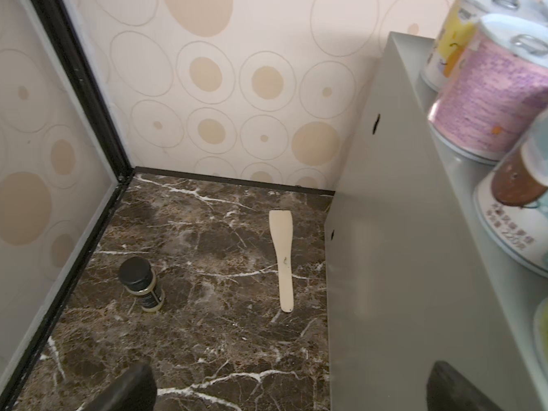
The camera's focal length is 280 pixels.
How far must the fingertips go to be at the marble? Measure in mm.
370
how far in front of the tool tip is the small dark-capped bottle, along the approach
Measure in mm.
248
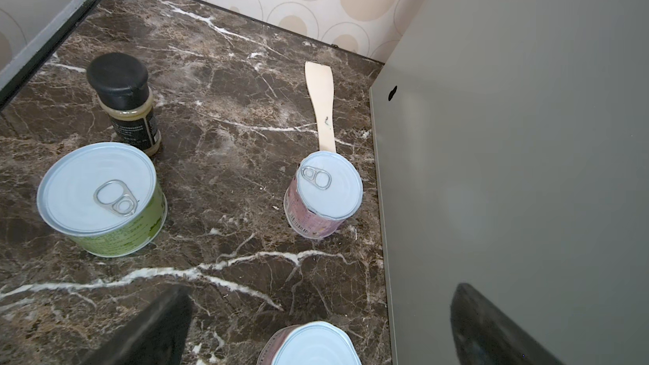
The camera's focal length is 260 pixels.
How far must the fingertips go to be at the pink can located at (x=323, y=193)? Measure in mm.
178
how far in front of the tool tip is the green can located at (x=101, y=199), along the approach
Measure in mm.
107
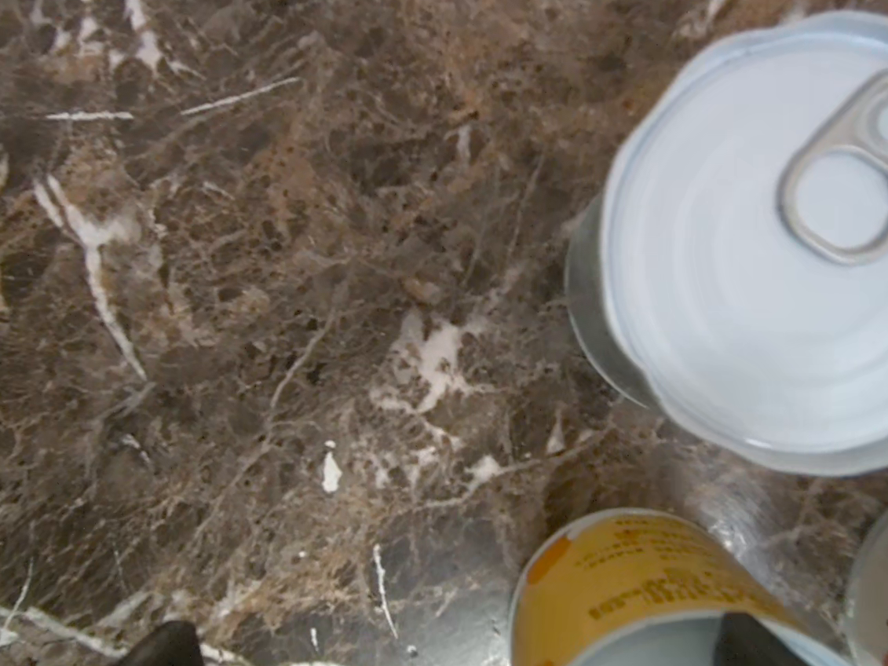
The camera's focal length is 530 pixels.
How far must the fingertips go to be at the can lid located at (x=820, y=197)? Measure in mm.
100
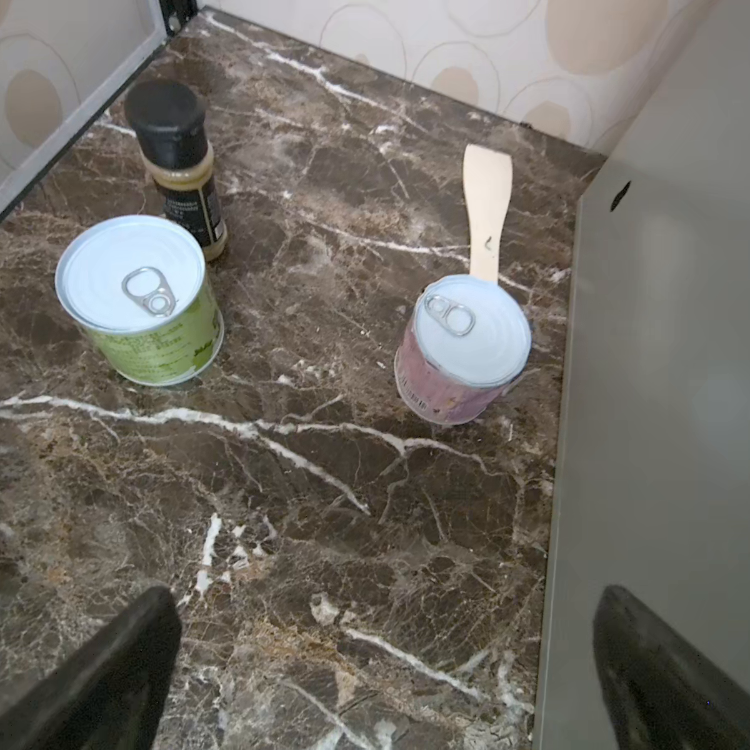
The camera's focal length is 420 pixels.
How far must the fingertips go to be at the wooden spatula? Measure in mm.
416
